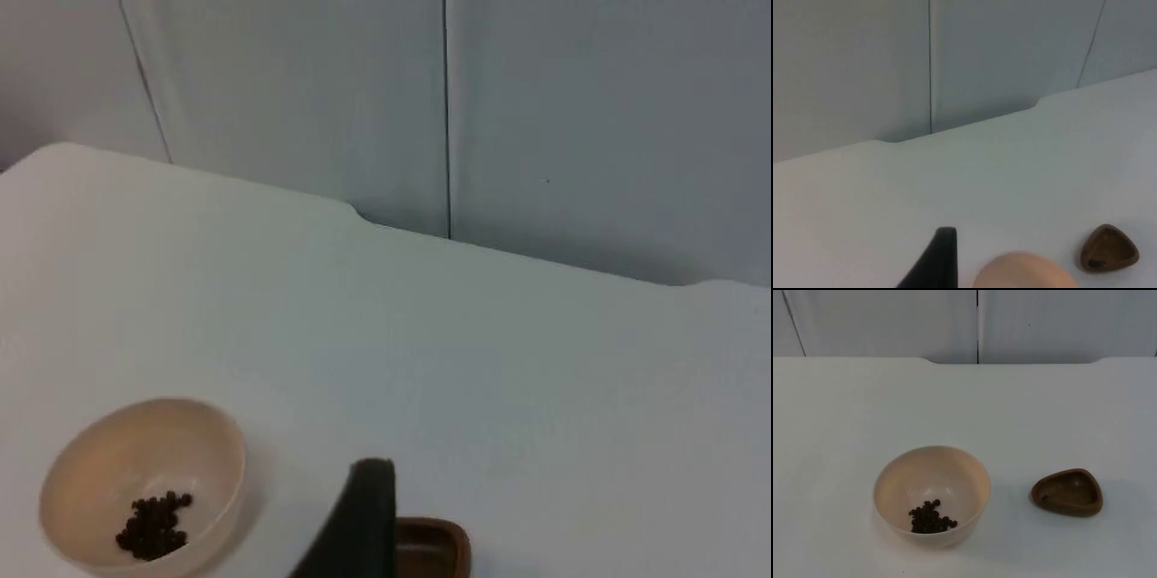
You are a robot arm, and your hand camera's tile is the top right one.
Q1. how far away is the point at [1042, 223] from the cup seen at [1109, 247]
No need to be exact.
A1. Around 11cm.

Q2. What's the depth of the cup seen at [1109, 247] in this frame? No need to be exact.
A2. Around 59cm.

Q3. Looking at this photo, what's the depth of the bowl seen at [1023, 272]? No need to be exact.
A3. Around 52cm.

Q4. Please give distance of the point at [812, 12] from the point at [997, 268]. No need to be exact.
A4. Around 44cm.

Q5. the point at [1042, 223] vs the point at [1047, 51], which is further away
A5. The point at [1047, 51].

